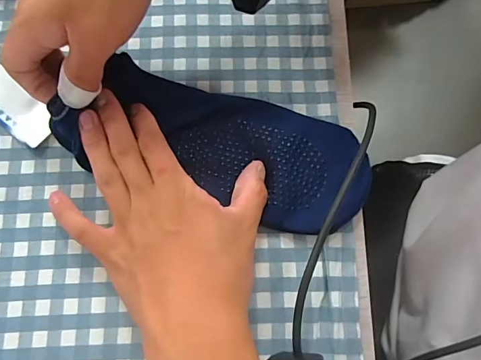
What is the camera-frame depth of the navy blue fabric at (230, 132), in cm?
27.2
